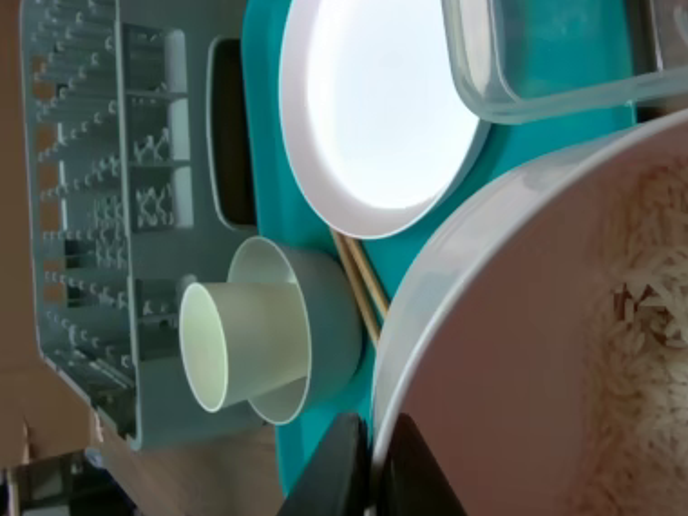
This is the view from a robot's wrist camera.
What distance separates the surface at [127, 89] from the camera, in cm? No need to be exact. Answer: 43cm
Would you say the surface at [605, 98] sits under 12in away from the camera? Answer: yes
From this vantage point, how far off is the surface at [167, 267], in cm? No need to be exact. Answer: 45cm
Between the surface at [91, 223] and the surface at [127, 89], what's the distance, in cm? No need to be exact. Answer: 47cm
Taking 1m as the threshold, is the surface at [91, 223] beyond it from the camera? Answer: no
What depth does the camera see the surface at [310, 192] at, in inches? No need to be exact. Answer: 15in
